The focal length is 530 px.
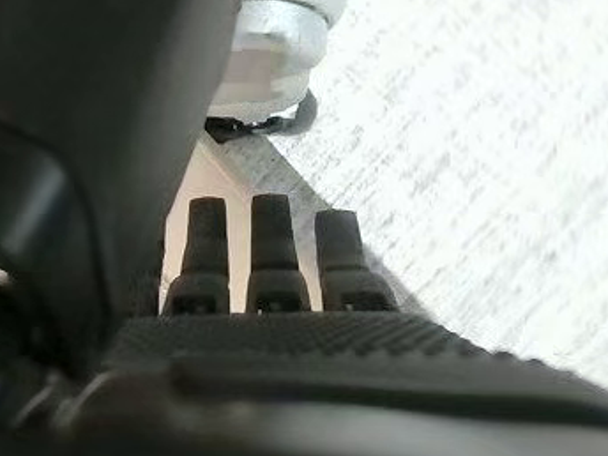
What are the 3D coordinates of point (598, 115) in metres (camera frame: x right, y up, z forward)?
(0.263, 0.105, 0.546)

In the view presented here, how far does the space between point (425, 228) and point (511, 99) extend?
0.144 m

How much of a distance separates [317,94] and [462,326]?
10.57 inches

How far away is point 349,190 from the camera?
55.0 centimetres

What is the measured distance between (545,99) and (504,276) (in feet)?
0.559

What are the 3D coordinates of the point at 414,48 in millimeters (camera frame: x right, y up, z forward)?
(104, 173, 531)

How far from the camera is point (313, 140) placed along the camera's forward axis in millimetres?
541

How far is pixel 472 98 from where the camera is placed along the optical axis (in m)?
0.541

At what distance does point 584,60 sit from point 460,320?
267mm

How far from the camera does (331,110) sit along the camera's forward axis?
1.763 ft

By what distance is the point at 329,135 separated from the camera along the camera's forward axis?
541 mm

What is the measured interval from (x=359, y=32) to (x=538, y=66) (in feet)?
0.538

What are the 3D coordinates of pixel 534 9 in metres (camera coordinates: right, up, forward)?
(0.208, 0.203, 0.530)

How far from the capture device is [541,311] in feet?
1.887

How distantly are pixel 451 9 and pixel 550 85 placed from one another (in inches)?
4.50

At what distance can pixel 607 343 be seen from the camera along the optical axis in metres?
0.582

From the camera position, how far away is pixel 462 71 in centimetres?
53.6

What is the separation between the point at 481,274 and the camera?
0.568 m
